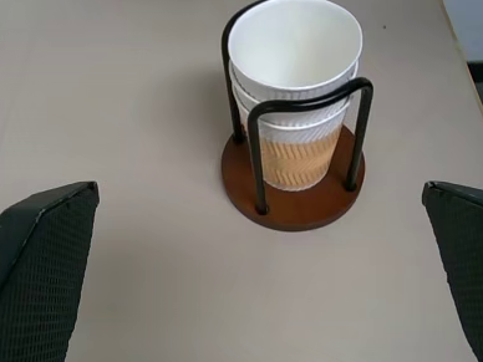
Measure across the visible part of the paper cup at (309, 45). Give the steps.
True size ≈ 7.2 cm
Opposite edges: (228, 48), (361, 44)
Size in the image = √((361 - 228)² + (48 - 44)²) = 133 px
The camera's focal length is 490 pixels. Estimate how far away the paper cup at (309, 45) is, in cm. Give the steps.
Distance from the camera = focal length × true size / size in the image = 490 × 7.2 / 133 = 26.5 cm
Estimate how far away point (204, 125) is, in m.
0.380
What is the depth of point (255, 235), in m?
0.328
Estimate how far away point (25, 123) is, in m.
0.407
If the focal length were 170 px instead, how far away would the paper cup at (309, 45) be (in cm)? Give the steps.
Distance from the camera = focal length × true size / size in the image = 170 × 7.2 / 133 = 9.2 cm
